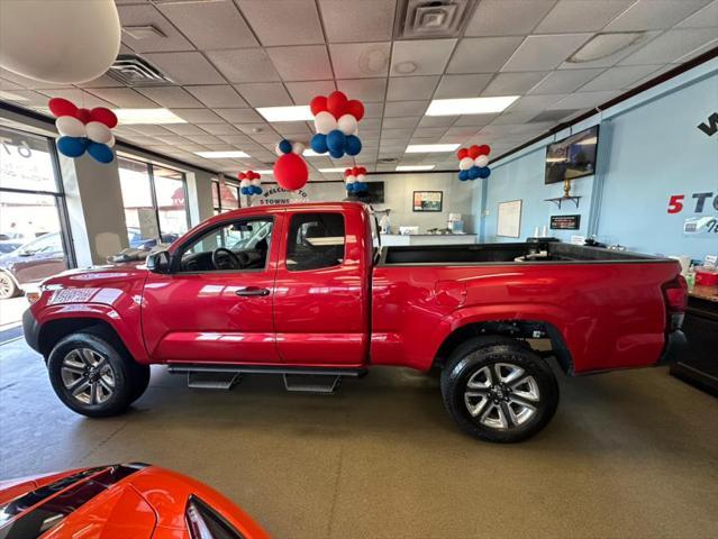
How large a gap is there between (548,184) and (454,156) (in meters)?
2.79

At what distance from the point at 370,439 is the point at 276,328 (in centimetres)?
98

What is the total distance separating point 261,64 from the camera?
10.5ft

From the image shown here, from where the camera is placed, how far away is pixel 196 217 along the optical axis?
364 inches

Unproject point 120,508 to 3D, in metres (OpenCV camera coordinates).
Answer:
(-0.70, 0.71, 0.85)

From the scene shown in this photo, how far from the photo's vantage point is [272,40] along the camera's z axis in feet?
9.16

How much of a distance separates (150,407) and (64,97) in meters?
4.49

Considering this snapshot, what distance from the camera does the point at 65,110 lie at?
355 centimetres

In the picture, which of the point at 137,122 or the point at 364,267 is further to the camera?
the point at 137,122

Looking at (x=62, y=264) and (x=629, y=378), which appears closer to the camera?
(x=629, y=378)

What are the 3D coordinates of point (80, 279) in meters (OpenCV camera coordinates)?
(-2.02, 0.07, 2.10)

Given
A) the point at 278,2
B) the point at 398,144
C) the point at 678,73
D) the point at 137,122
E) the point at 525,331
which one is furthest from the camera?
the point at 398,144

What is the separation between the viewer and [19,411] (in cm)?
234

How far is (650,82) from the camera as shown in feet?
12.2

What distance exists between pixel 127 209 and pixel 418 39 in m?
7.00

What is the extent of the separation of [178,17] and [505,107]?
443 centimetres

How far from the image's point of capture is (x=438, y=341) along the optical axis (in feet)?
5.94

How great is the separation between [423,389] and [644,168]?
4.29 meters

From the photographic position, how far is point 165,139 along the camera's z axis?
600cm

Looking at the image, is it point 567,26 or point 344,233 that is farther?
point 567,26

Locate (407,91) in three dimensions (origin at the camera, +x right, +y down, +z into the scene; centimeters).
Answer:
(66, -242, 394)

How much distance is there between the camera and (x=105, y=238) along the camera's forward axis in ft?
18.3

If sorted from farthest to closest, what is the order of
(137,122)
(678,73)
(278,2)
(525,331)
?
(137,122)
(678,73)
(278,2)
(525,331)
